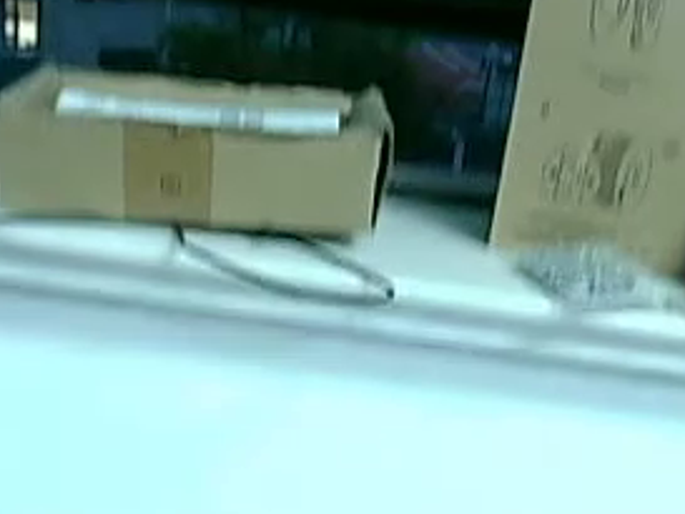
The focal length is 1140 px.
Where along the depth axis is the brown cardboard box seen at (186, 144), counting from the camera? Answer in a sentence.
From where the picture was taken, the brown cardboard box seen at (186, 144) is about 57.2 centimetres away.
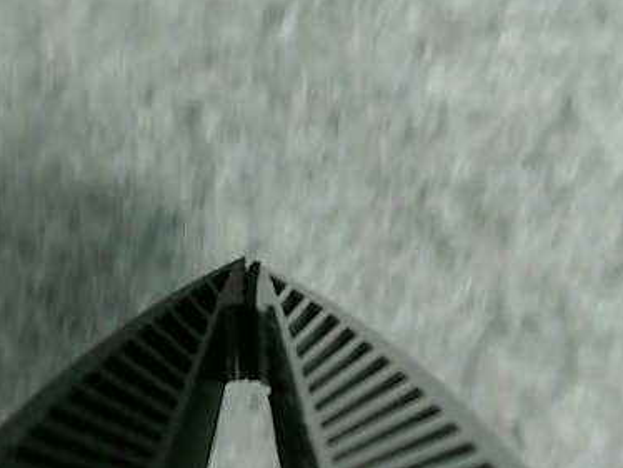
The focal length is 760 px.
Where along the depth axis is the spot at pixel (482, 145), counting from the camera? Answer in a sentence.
From where the picture was taken, the spot at pixel (482, 145) is about 14.9 centimetres away.
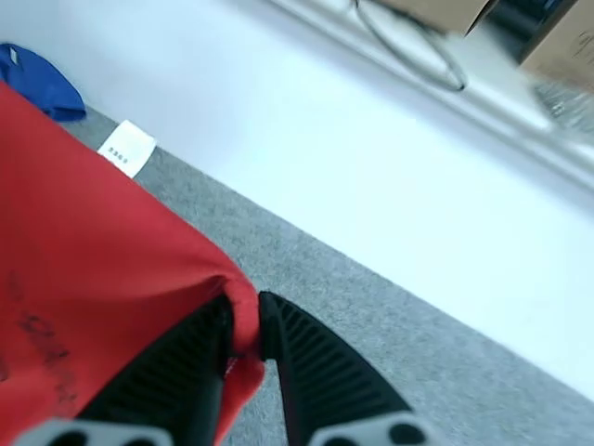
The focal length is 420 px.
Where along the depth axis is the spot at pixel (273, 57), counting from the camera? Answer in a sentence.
From where the picture was taken, the spot at pixel (273, 57) is about 41.1 centimetres away.
